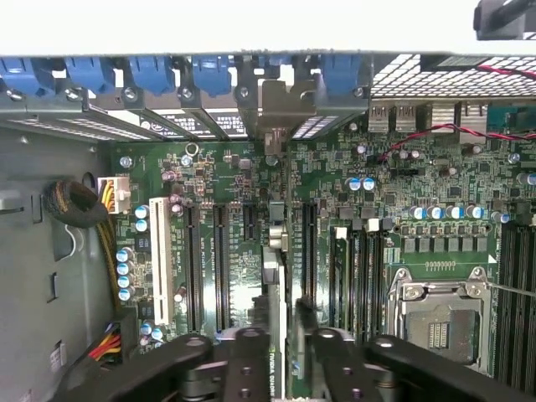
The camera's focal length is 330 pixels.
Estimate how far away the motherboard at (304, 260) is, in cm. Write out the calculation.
True size ≈ 27.2 cm
Edge pixels: (118, 278), (502, 243)
Size in pixels = sqrt((502 - 118)^2 + (278 - 243)^2) = 386 px
Depth = focal length * true size / size in pixels = 330 * 27.2 / 386 = 23.3 cm
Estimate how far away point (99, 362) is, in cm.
19.3
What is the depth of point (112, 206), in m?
0.205
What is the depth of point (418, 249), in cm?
23.1
